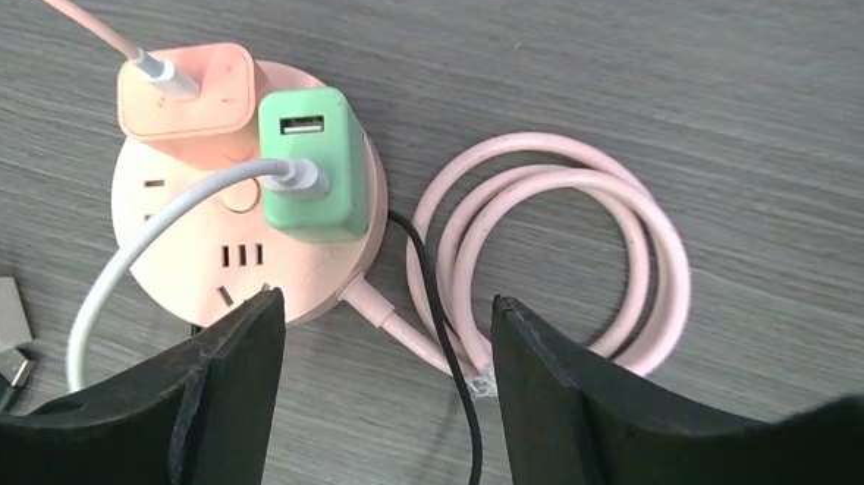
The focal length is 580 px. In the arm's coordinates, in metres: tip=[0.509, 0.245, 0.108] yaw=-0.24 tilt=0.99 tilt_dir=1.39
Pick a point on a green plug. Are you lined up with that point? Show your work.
Green plug: at (311, 122)
Spot straight below the gripper: (408, 305)
Gap right in the picture ≈ -0.022 m
Gap up in the picture ≈ 0.050 m
Picture right, in the arm's axes = (cos(yaw), sin(yaw)) = (cos(-0.24), sin(-0.24)) = (0.971, -0.238)
Picture up, in the arm's axes = (-sin(yaw), cos(yaw)) = (0.238, 0.971)
Move = gap right * picture right + gap up * picture up = -0.022 * (0.971, -0.238) + 0.050 * (0.238, 0.971) = (-0.009, 0.054) m
Goal = tip + move = (0.509, 0.245) + (-0.009, 0.054) = (0.500, 0.299) m
Distance to move = sqrt((-0.009)^2 + 0.054^2) = 0.055 m
Lined up (within 0.02 m)? 0.055 >= 0.02, so no
